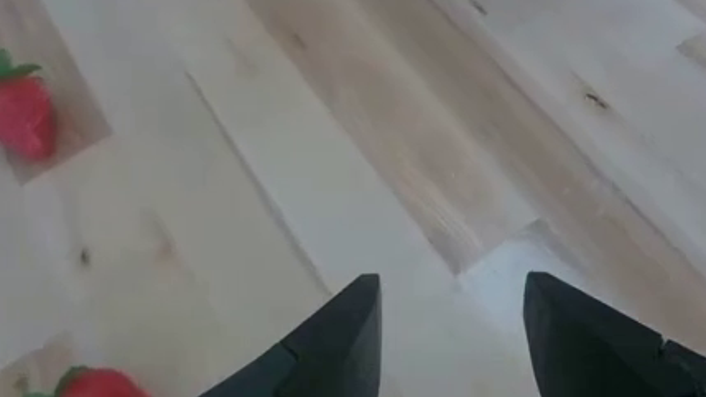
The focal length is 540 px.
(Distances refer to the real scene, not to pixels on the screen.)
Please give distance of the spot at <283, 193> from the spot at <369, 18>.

The distance is about 10.2 cm.

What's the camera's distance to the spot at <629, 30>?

Its depth is about 24.9 cm.

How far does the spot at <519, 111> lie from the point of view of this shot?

23.8 cm, roughly.

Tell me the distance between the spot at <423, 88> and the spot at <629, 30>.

Best guess: 10.6 cm.

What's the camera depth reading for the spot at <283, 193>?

23.5 cm from the camera.

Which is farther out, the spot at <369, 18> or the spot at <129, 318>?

That's the spot at <369, 18>.

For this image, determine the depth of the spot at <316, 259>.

Roughly 22.1 cm.

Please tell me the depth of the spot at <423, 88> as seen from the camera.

Around 24.9 cm.

